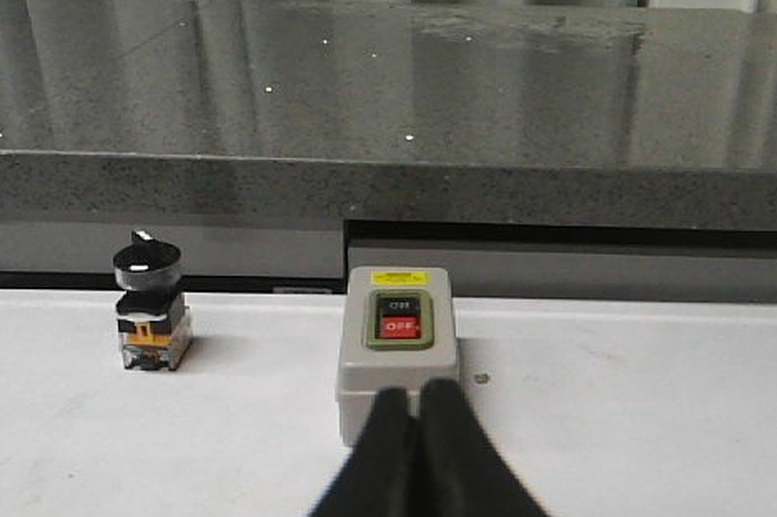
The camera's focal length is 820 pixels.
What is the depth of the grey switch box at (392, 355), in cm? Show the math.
Physical span ~ 5.6 cm
Edge pixels: (340, 355), (458, 355)
Apparent span = 458 - 340 = 118 px
Distance from the camera = focal length * physical span / apparent span = 820 * 5.6 / 118 = 38.9 cm
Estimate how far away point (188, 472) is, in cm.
38.3
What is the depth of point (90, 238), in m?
0.528
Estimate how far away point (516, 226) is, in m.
0.535
